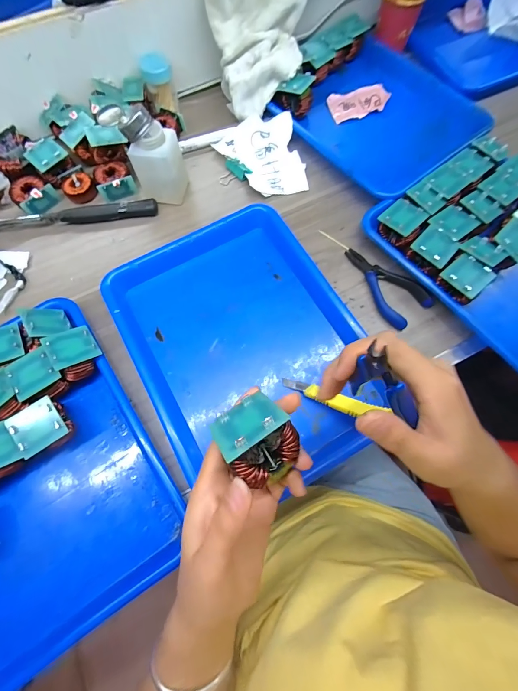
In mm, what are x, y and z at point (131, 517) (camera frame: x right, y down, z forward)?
(-133, 179, 318)

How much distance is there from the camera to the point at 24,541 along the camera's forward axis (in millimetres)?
317

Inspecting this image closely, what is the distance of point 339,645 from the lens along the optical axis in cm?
19.6

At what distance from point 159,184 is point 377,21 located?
508 millimetres

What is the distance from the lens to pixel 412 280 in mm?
392

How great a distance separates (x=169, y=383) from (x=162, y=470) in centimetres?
9.8

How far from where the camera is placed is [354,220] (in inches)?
17.31

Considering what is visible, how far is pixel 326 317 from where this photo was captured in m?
0.385

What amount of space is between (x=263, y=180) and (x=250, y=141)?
0.267 ft

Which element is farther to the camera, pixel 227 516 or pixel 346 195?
pixel 346 195

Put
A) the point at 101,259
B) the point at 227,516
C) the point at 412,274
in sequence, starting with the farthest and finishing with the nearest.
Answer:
the point at 101,259 → the point at 412,274 → the point at 227,516

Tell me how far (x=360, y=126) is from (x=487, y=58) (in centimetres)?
38.8

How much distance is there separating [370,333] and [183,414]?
0.249 m

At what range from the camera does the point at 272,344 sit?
38.6cm

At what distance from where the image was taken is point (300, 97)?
18.80 inches

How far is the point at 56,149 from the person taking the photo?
16.96 inches

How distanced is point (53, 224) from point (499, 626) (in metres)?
0.619

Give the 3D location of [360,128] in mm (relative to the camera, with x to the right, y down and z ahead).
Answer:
(169, -361, 508)

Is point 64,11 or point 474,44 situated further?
point 474,44

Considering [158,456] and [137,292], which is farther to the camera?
[137,292]

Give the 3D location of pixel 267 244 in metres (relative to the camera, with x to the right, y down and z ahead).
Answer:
(0.011, -0.136, 0.411)

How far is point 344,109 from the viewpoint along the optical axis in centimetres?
51.5

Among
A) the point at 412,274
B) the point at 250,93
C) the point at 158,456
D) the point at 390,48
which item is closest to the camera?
the point at 158,456
